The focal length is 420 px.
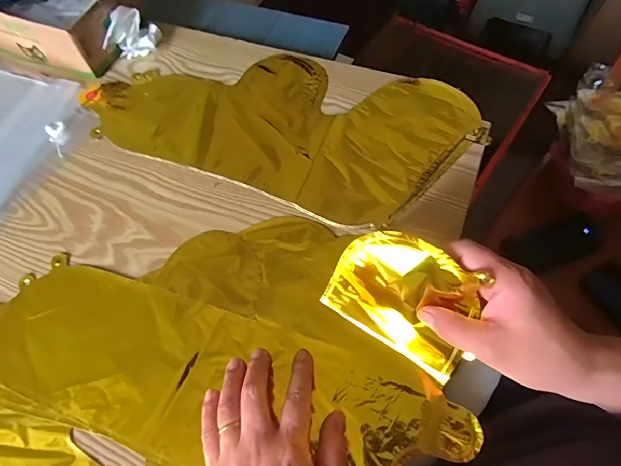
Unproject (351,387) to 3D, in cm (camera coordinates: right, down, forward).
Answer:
(3.3, 12.4, 33.4)

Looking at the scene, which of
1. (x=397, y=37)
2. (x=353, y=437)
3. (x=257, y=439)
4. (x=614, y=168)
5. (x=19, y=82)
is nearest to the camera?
(x=257, y=439)

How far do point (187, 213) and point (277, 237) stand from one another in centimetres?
10.0

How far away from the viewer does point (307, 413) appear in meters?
0.300

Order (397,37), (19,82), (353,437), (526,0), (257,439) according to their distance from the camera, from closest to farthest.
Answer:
(257,439)
(353,437)
(19,82)
(397,37)
(526,0)

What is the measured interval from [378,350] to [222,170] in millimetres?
247

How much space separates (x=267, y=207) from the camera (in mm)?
422

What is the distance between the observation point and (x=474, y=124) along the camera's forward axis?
0.455 m

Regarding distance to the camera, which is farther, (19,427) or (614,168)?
(614,168)

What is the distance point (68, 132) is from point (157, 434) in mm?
363

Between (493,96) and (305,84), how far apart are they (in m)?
0.617

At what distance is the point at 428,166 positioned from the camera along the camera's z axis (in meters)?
0.433

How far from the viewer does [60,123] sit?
483 mm

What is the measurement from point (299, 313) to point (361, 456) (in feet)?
0.398

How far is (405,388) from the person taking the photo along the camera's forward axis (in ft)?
1.085

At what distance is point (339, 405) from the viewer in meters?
0.328

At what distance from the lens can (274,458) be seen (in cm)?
27.7

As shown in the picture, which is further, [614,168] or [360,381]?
[614,168]

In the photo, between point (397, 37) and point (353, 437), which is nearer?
point (353, 437)

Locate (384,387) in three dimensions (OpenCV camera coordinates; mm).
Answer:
(58, 123, 332)

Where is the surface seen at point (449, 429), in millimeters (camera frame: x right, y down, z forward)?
(105, 149, 317)

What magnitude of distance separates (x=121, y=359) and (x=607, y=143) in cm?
83.2

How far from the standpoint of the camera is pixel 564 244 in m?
0.751
